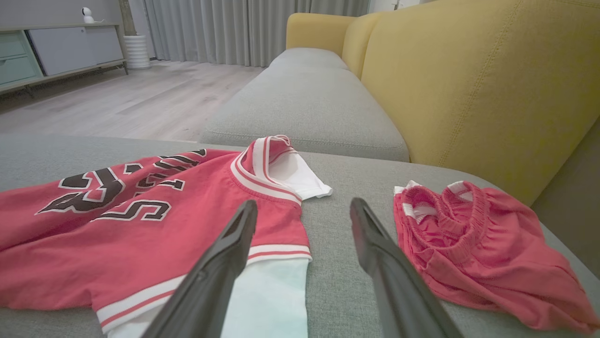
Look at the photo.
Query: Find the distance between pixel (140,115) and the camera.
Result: approximately 59.2 inches
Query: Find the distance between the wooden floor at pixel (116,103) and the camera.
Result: approximately 66.6 inches
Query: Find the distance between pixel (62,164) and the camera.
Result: approximately 12.5 inches
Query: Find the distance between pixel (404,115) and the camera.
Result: approximately 26.9 inches
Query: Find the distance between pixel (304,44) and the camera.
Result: approximately 95.0 inches
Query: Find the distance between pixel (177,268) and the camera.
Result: approximately 7.4 inches
